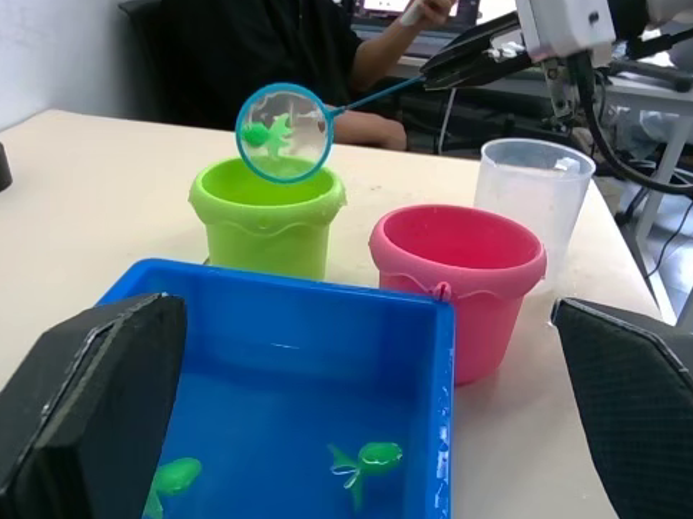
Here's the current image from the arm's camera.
Range to the spot at (99,66), in centimeters?
98.4 cm.
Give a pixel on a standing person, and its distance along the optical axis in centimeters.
Can't see any standing person.
Could you tell me how far apart the seated person at (285,23) and the spot at (100,326) really are, in centimeters?
107.7 cm.
In this picture, how far from the camera is the spot at (655,451), in centimeters?
7.0 cm.
